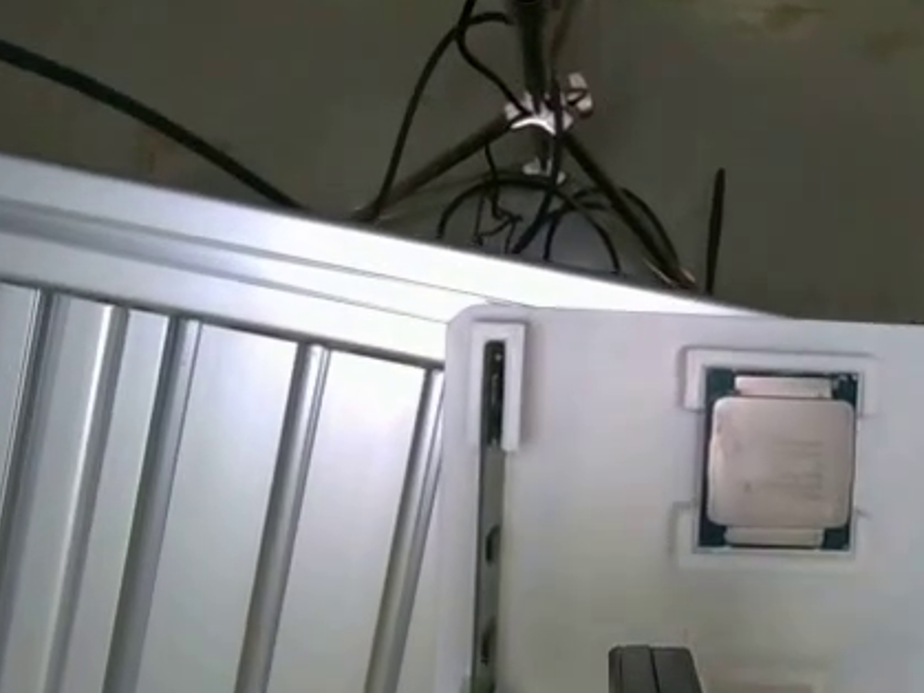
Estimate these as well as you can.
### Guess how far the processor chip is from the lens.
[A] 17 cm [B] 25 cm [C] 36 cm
B

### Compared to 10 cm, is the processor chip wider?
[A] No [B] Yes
A

